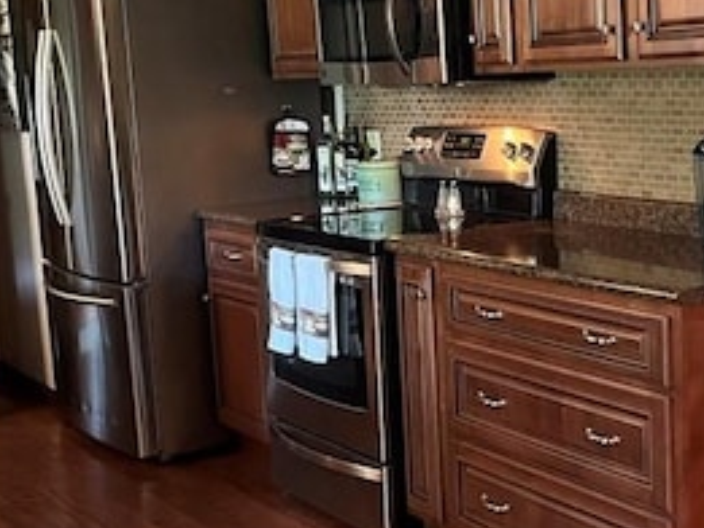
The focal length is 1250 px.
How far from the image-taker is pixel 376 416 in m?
3.58

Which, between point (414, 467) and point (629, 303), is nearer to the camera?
point (629, 303)

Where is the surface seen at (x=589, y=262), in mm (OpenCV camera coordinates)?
(566, -3, 2932)

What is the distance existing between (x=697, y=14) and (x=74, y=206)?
8.55 ft

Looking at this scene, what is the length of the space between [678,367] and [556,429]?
477mm

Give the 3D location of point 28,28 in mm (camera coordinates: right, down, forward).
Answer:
(-1181, -870, 4754)

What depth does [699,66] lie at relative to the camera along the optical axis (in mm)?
2997

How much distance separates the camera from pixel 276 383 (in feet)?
13.3

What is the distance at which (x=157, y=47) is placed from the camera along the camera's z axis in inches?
172

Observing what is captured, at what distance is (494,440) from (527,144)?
1.08 meters

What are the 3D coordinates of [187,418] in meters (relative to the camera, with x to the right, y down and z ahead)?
(-0.58, 0.56, 4.59)

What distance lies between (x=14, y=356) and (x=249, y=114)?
1915 millimetres

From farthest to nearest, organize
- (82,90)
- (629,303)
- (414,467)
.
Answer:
(82,90) > (414,467) > (629,303)

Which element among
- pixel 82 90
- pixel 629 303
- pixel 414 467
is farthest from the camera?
pixel 82 90

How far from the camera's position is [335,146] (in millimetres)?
4727

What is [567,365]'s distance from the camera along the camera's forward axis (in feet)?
9.44

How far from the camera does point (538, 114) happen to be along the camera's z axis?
385 centimetres

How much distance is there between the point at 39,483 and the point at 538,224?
6.66 ft

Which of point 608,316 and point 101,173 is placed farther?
point 101,173

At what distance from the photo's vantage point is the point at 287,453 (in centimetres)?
405

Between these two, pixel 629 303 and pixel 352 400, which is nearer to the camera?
pixel 629 303

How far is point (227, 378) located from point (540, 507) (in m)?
1.76

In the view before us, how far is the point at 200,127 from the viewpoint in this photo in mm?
4508
